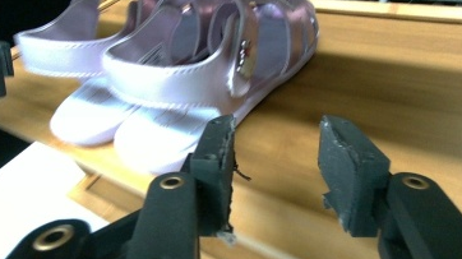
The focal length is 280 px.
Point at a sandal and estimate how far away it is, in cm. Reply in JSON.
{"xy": [246, 31], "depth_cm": 12.9}
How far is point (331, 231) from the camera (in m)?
0.113
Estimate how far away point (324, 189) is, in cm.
12.7
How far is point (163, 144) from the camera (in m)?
0.141
